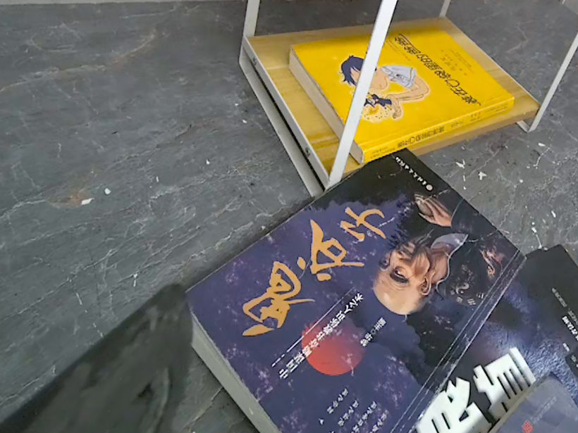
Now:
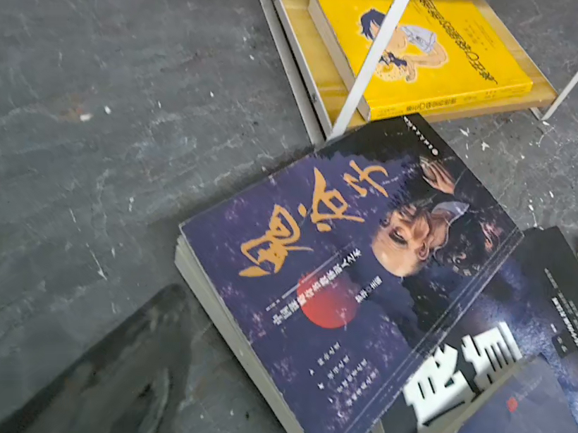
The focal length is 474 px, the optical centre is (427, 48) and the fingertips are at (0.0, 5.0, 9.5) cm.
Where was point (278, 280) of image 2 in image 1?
[282, 335]
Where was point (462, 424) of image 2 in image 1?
out of view
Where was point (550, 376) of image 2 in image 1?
[565, 395]
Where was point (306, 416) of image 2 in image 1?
out of view
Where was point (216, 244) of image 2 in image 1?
[218, 308]
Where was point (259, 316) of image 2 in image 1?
[265, 373]
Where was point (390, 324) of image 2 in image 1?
[398, 363]
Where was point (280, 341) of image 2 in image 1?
[288, 395]
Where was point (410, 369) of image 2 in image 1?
[421, 406]
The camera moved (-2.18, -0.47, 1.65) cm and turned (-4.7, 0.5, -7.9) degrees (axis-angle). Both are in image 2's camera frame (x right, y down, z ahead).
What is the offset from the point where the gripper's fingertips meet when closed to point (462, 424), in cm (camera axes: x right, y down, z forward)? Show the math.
Same point in image 1: out of view, so can't triangulate
Estimated depth: about 26.3 cm
Right of the camera: about 1.9 cm
Down from the camera: about 19.6 cm
From the fingertips = (right, down, depth) - fingertips = (1.9, 19.6, 26.3) - (0.0, 5.0, 9.5) = (1.9, 14.6, 16.8) cm
Between the fingers? no
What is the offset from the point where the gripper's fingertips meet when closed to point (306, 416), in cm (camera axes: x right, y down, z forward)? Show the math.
Same point in image 1: out of view, so can't triangulate
Estimated depth: about 24.1 cm
Right of the camera: about -6.2 cm
Down from the camera: about 17.6 cm
From the fingertips = (right, down, depth) - fingertips = (-6.2, 17.6, 24.1) - (0.0, 5.0, 9.5) = (-6.2, 12.6, 14.6) cm
Between the fingers? no
